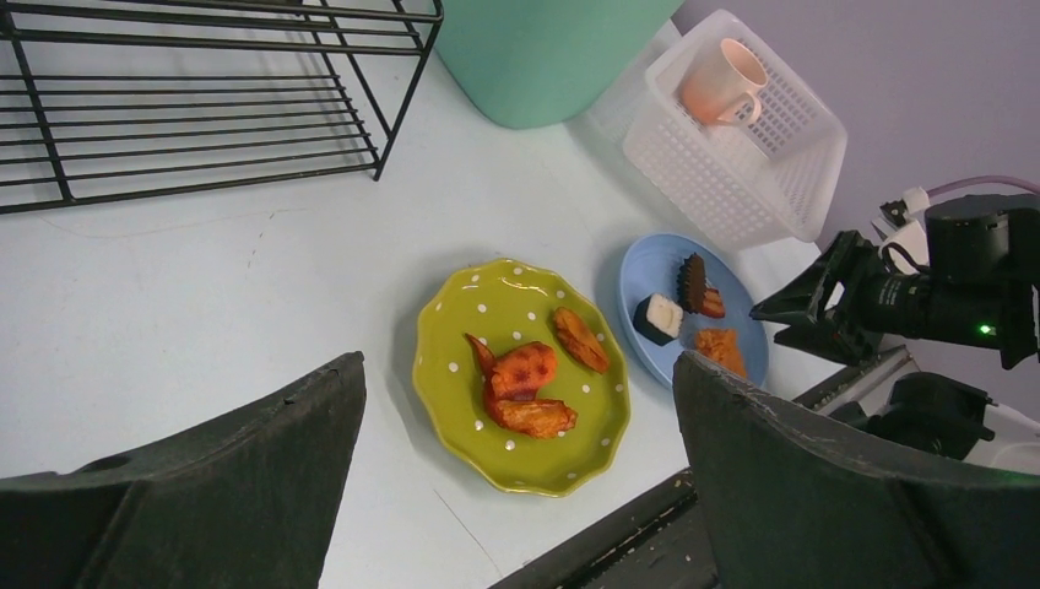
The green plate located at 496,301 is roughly 19 cm across.
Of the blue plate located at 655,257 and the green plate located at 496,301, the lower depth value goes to the green plate.
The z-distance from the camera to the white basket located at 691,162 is 57 cm.
